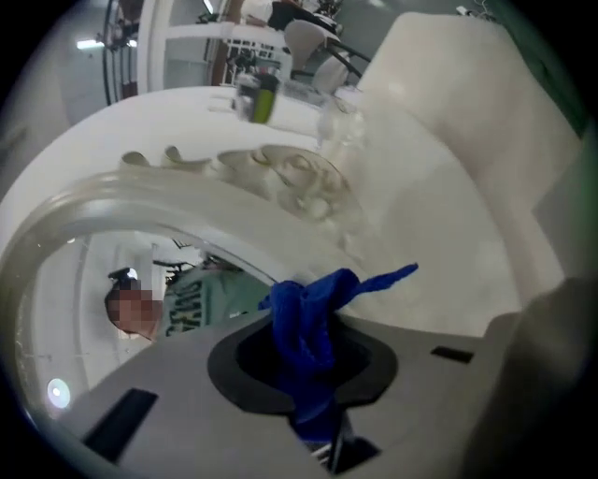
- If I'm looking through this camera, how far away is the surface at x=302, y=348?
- roughly 6.8 centimetres
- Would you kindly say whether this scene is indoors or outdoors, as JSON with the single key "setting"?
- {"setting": "indoors"}
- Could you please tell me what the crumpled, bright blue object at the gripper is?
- A piece of cloth
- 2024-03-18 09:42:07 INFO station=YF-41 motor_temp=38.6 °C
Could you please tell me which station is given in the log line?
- YF-41
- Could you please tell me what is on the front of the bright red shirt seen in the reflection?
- The shirt is green, with lettering
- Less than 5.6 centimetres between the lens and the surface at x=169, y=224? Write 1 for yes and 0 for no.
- 0
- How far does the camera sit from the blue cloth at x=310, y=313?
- roughly 7.4 centimetres
